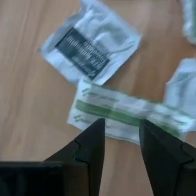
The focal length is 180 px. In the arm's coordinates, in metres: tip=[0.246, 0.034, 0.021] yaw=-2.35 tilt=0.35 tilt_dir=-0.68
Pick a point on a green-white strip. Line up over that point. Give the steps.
Green-white strip: at (128, 111)
Spot straight below the gripper: (122, 125)
Error right in the image ≈ 0.004 m
Error up in the image ≈ 0.011 m
Image right, in the arm's axes = (cos(yaw), sin(yaw)) = (cos(-2.35), sin(-2.35)) = (-0.703, -0.711)
Image up, in the arm's axes = (-sin(yaw), cos(yaw)) = (0.711, -0.703)
Move = error right × image right + error up × image up = 0.004 × (-0.703, -0.711) + 0.011 × (0.711, -0.703) = (0.005, -0.011) m
Target = tip + move = (0.246, 0.034) + (0.005, -0.011) = (0.251, 0.023) m
Distance to move = √(0.005² + (-0.011)²) = 0.012 m
Lined up already (within 0.02 m)? 0.012 < 0.02, so yes
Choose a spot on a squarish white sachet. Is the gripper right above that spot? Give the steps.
Squarish white sachet: at (90, 41)
Spot straight below the gripper: (122, 125)
Error right in the image ≈ -0.023 m
Error up in the image ≈ 0.059 m
Image right, in the arm's axes = (cos(yaw), sin(yaw)) = (cos(-2.35), sin(-2.35)) = (-0.703, -0.711)
Image up, in the arm's axes = (-sin(yaw), cos(yaw)) = (0.711, -0.703)
Move = error right × image right + error up × image up = -0.023 × (-0.703, -0.711) + 0.059 × (0.711, -0.703) = (0.058, -0.025) m
Target = tip + move = (0.246, 0.034) + (0.058, -0.025) = (0.304, 0.009) m
Distance to move = √(0.058² + (-0.025)²) = 0.063 m
Lined up (within 0.02 m)? 0.063 ≥ 0.02, so no
